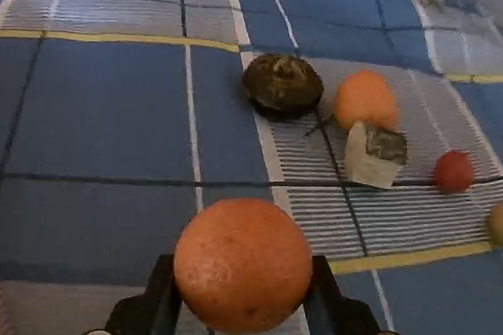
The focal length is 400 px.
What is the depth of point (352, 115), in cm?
20.8
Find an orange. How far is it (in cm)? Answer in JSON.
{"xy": [242, 265], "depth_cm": 9.4}
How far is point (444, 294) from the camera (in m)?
0.171
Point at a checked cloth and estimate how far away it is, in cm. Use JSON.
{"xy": [115, 126], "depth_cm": 19.4}
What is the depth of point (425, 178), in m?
0.220
